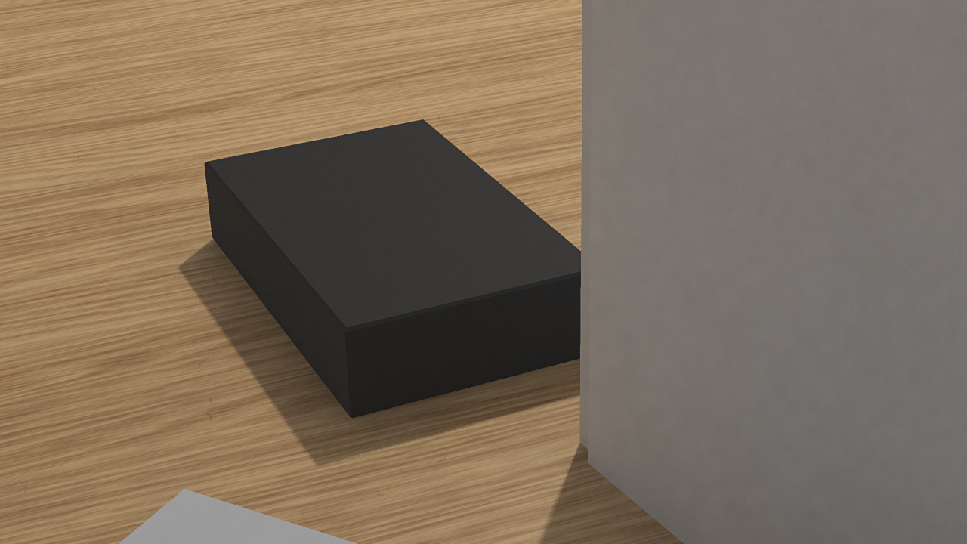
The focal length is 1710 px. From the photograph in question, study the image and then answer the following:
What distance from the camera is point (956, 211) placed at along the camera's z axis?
28.9 centimetres

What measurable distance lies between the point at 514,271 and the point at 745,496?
0.115 metres

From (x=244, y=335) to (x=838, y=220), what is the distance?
0.218 metres

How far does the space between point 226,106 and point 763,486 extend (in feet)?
1.121

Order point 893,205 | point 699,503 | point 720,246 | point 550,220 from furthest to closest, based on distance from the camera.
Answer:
point 550,220, point 699,503, point 720,246, point 893,205

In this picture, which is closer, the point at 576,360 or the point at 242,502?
the point at 242,502

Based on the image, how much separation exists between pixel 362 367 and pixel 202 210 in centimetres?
14.4

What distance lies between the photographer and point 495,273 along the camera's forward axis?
0.459 metres

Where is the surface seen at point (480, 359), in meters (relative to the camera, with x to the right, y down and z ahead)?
(-0.001, 0.023, 0.455)

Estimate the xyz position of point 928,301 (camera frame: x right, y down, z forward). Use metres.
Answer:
(0.078, 0.005, 0.301)

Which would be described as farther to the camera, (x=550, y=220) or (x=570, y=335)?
(x=550, y=220)

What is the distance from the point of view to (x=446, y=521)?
40.4 cm

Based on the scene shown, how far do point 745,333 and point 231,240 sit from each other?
0.703 ft

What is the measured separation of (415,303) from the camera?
445 millimetres

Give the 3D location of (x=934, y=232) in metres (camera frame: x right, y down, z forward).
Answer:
(0.078, -0.007, 0.295)

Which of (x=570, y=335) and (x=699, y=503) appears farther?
(x=570, y=335)

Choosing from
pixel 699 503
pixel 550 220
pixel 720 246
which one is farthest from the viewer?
pixel 550 220

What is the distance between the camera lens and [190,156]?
60.3cm

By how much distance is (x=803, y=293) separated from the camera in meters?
0.332

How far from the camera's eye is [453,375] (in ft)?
1.489

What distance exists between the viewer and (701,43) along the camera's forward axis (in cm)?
34.0

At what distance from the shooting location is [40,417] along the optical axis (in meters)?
0.450

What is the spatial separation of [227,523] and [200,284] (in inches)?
7.32
